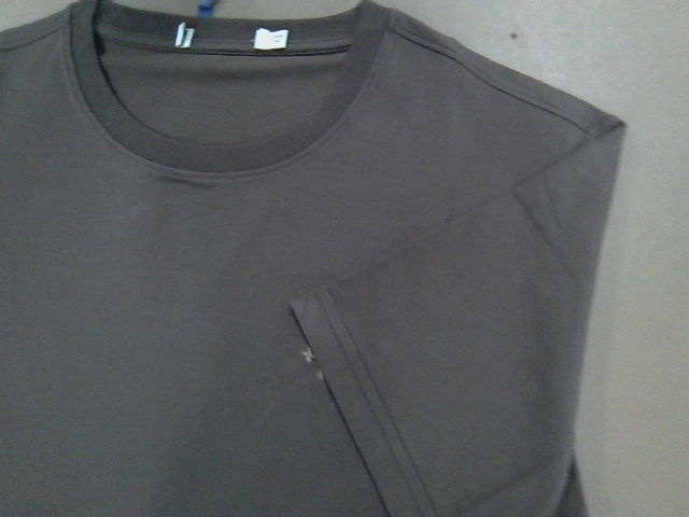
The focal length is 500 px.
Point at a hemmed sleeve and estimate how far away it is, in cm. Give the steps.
Position in the image: (446, 345)
Edges: (297, 296), (586, 324)
Size in the image = √((586 − 297)² + (324 − 296)²) = 290 px
Actual size ≈ 15.3 cm
Distance = focal length × actual size / size in the image = 500 × 15.3 / 290 = 26.4 cm
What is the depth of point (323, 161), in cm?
28.5
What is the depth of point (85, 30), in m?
0.312
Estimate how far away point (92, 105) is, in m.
0.304
